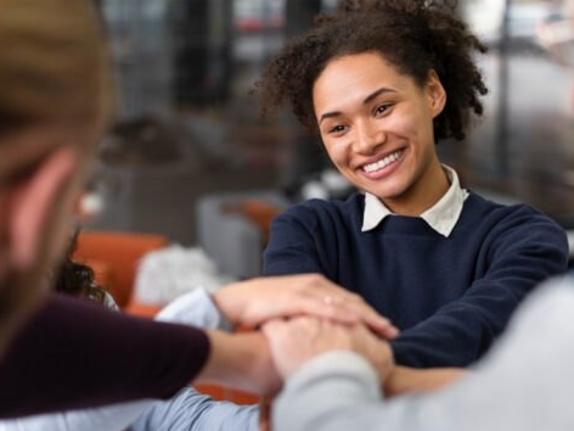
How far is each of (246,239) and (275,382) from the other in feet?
16.9

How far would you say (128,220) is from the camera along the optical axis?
783 centimetres

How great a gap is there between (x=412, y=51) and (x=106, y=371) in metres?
1.07

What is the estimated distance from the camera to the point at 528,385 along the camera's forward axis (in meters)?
0.73

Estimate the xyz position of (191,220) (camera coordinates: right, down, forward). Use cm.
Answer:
(-71, 4, 801)

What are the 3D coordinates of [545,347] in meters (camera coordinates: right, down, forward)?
(0.18, 0.09, 0.73)

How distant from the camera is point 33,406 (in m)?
1.02

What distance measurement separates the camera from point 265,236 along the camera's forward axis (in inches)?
247

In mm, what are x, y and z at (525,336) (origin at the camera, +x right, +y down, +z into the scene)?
(168, 85, 748)

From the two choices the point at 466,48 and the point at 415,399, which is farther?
the point at 466,48

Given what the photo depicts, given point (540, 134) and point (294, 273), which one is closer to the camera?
point (294, 273)

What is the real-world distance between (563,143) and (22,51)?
772 cm

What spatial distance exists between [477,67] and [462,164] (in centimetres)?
595

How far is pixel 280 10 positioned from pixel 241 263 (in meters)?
2.22

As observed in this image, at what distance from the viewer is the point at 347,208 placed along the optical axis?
1912 mm

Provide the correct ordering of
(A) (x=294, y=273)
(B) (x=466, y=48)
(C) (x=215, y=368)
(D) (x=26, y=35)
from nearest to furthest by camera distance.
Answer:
(D) (x=26, y=35), (C) (x=215, y=368), (A) (x=294, y=273), (B) (x=466, y=48)

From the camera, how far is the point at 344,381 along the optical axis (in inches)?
36.6

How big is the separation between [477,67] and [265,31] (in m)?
5.64

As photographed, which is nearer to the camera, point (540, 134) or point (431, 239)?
point (431, 239)

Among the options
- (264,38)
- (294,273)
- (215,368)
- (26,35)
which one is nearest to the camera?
(26,35)

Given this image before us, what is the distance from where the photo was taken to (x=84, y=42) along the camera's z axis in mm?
777

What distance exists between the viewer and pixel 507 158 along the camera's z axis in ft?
26.8

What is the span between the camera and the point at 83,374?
1.02 metres
